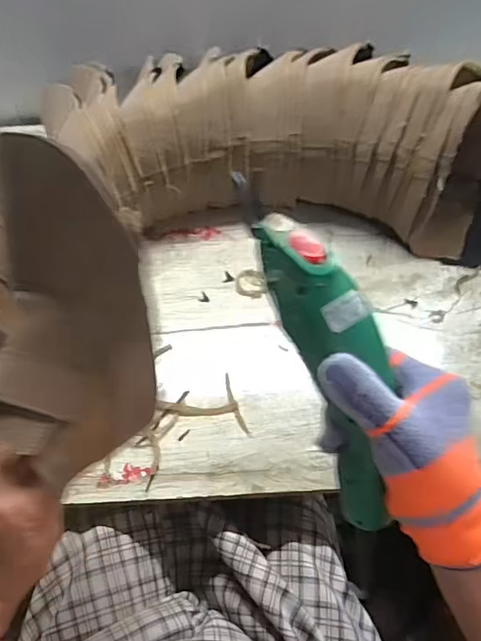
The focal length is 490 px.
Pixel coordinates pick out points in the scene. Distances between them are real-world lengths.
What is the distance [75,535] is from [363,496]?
314mm

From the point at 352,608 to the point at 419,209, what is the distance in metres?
0.49

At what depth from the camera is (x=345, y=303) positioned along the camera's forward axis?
30.0 centimetres

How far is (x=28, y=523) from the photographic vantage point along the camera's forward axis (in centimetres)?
29.3

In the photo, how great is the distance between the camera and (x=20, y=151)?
12.16 inches

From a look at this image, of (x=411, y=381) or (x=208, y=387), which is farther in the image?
(x=208, y=387)

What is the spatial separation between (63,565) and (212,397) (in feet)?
0.84

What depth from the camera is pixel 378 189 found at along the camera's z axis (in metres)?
0.72

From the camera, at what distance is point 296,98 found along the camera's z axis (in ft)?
2.31

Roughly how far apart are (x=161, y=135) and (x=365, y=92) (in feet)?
0.77

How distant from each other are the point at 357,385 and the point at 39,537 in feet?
0.76

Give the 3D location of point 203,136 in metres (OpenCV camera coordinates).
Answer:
(-0.055, -0.200, 0.675)

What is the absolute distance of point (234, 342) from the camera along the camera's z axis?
63.0 cm

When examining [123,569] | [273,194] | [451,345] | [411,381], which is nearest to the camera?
[411,381]

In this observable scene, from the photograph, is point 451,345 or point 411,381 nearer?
point 411,381

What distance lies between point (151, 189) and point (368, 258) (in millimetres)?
299

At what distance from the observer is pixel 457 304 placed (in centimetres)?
70.9

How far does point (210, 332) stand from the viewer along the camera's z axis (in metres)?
0.63

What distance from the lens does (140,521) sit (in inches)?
20.14

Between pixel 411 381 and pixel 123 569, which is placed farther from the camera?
pixel 123 569

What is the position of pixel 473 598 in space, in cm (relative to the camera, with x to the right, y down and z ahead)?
(14.4, 17.4, 29.8)

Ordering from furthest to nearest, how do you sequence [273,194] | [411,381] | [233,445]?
[273,194], [233,445], [411,381]

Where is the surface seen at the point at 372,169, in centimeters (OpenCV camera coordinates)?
(14.6, -16.0, 70.8)
